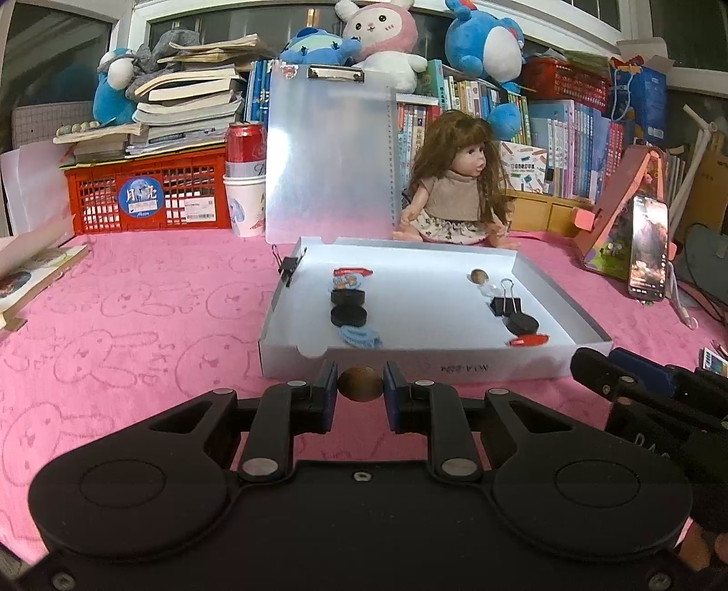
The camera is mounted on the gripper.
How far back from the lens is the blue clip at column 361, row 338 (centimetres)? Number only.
27.8
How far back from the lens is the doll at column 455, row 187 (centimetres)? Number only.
54.3
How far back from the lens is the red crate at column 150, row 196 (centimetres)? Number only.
53.3
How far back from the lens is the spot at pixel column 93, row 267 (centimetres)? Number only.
39.0
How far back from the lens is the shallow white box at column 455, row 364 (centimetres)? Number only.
23.8
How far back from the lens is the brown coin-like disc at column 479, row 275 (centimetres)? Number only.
40.9
